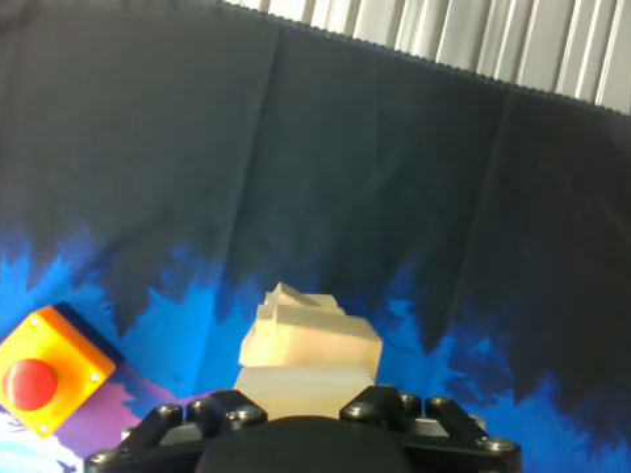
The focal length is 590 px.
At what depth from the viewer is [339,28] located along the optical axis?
54.2 centimetres

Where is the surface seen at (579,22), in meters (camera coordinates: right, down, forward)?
(0.247, -0.200, 0.558)

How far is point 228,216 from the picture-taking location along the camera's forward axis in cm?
54.1

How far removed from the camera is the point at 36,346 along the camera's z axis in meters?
0.473

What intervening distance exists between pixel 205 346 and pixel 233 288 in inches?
2.31

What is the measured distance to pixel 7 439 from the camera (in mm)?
535

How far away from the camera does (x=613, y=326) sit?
0.569 m

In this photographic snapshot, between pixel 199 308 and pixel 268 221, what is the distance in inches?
4.00

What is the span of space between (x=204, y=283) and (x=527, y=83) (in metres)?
0.353

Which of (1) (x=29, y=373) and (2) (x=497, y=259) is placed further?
(2) (x=497, y=259)

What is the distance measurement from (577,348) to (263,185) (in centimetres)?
33.5

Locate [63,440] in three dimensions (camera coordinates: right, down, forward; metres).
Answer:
(-0.227, 0.184, 0.539)

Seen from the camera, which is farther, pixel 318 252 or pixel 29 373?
pixel 318 252

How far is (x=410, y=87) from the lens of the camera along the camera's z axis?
546 mm

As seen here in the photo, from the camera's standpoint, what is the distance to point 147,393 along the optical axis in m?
0.543

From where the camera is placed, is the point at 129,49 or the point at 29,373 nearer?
the point at 29,373

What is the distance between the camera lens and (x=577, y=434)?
22.51 inches
